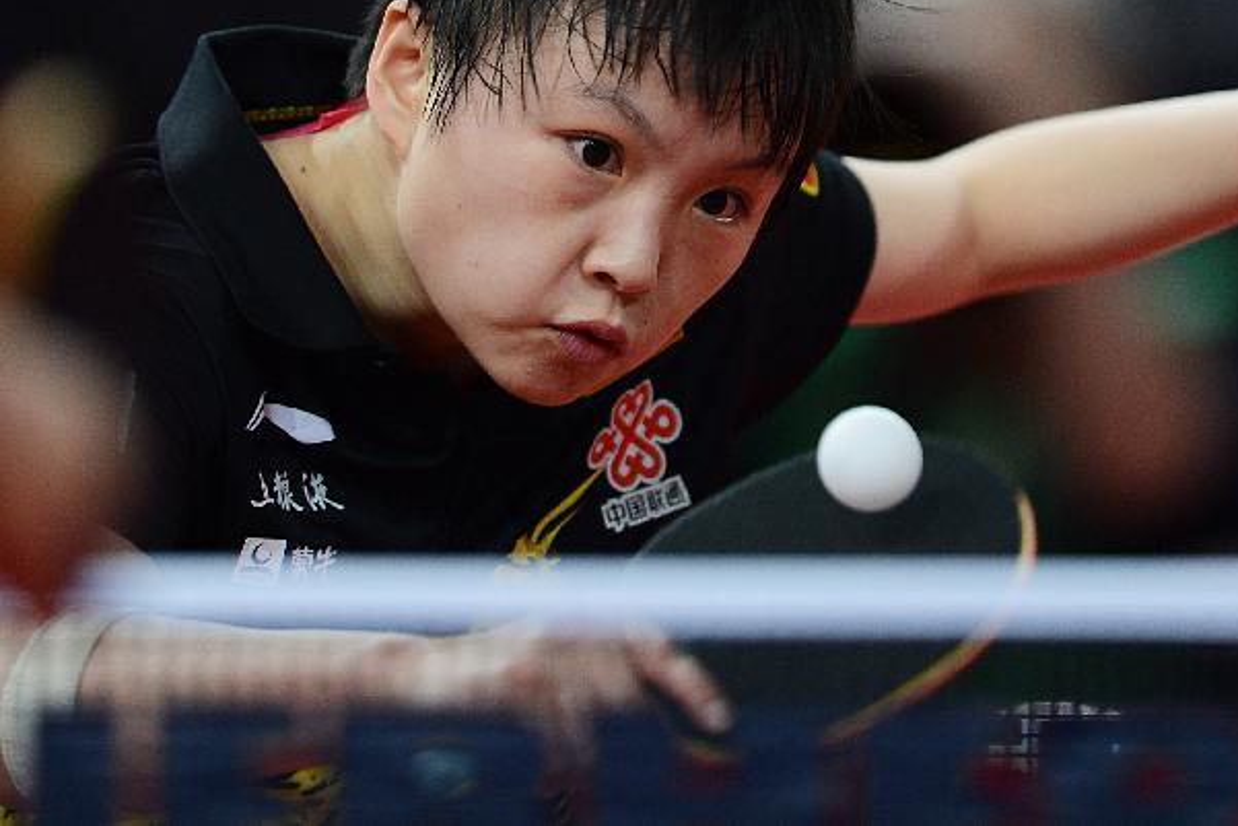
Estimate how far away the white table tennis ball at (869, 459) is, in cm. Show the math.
Edges: (814, 458), (924, 458)
Real span ~ 4.1 cm
Apparent span = 924 - 814 = 110 px
Focal length ~ 17550 px
Depth = focal length * real span / apparent span = 17550 * 4.1 / 110 = 654.1 cm
